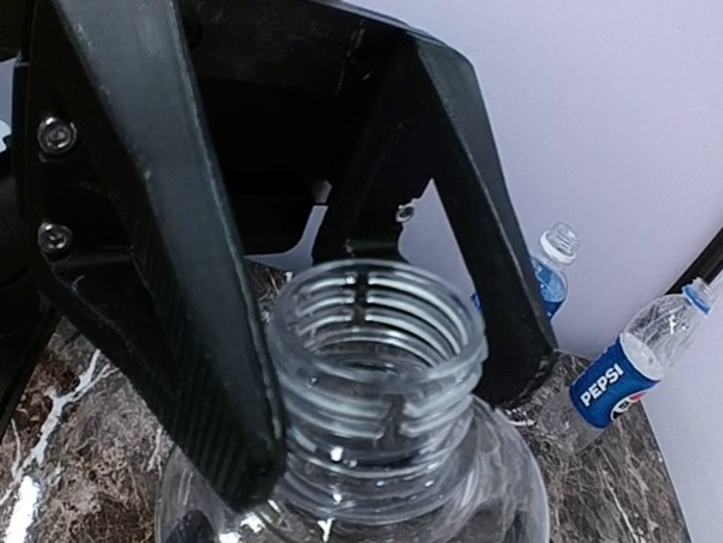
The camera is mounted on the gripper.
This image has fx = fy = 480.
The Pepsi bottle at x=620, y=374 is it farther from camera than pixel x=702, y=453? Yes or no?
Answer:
no
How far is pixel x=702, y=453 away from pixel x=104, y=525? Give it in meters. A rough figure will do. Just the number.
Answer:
0.66
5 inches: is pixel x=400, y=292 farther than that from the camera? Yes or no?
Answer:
no
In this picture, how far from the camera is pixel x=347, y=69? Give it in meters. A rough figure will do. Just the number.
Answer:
0.10
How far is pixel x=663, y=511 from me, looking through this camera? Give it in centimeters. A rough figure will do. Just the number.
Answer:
45
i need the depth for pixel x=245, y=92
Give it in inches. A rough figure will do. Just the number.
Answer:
4
